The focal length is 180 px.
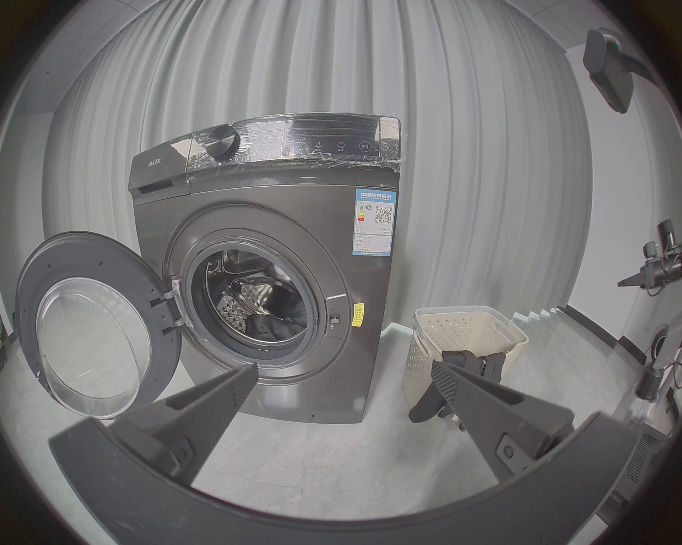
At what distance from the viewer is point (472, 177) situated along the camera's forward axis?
29.24 inches

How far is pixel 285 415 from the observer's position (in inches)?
20.01

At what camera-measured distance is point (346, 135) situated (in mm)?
248

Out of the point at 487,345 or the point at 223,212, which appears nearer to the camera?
the point at 223,212

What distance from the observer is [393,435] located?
0.490 metres

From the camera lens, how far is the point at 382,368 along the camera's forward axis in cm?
79.2

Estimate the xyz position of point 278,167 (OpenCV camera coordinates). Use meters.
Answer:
(-0.099, -0.167, 0.263)

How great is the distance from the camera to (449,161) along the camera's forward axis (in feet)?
2.319

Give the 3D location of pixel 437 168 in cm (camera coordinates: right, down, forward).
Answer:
(46.4, -49.8, 74.8)

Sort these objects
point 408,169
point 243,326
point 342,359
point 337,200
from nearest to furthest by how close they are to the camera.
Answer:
point 337,200
point 342,359
point 243,326
point 408,169

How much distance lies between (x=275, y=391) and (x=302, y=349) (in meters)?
0.198

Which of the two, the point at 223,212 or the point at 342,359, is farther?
the point at 342,359

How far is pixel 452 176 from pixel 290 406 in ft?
3.970

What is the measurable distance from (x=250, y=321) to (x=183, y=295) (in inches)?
10.70

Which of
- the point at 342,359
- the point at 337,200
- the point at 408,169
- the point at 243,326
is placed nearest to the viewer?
the point at 337,200

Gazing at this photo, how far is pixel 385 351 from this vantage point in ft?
2.930

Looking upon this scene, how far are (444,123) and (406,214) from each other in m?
0.498

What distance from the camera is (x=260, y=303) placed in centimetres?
70.8

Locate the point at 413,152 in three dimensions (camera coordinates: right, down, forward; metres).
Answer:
(0.350, -0.576, 0.754)

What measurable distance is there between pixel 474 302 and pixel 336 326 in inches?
41.17

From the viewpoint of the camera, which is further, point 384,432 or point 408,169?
point 408,169

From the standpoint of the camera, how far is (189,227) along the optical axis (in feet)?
1.009

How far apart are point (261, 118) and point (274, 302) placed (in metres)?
0.621
